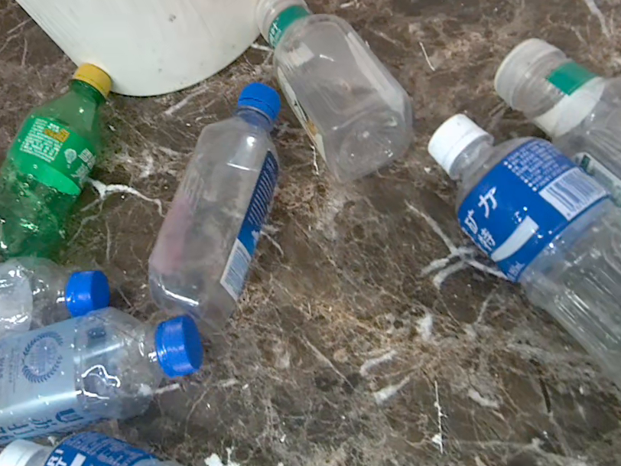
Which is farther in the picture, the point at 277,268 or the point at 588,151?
the point at 277,268

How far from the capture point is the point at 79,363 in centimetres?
28.7

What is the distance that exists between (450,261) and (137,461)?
0.697ft

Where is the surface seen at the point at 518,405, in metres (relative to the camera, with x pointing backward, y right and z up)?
(-0.299, 0.110, -0.085)

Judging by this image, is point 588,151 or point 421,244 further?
point 421,244

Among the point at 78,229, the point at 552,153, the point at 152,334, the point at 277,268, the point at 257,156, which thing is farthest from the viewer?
the point at 78,229

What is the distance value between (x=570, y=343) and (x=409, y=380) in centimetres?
8.9

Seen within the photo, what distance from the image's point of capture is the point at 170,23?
35.9 cm

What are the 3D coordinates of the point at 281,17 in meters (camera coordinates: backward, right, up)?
(-0.379, -0.024, 0.153)

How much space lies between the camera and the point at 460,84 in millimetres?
381

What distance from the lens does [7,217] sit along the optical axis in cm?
34.3

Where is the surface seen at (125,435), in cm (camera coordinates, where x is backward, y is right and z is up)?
(-32.7, -12.0, -12.1)

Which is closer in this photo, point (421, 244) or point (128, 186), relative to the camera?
point (421, 244)

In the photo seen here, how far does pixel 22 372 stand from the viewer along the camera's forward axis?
290 mm

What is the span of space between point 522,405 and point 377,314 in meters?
0.09

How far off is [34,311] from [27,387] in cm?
5.3

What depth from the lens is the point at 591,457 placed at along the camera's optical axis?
28.6 centimetres

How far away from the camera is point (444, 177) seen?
35.5 centimetres

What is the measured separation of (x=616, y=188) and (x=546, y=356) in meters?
0.09

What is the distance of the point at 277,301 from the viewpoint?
1.124 feet

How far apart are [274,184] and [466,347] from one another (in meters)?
0.15

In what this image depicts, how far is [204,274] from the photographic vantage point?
0.30 m

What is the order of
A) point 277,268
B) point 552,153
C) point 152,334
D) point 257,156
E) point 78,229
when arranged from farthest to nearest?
point 78,229
point 277,268
point 257,156
point 152,334
point 552,153
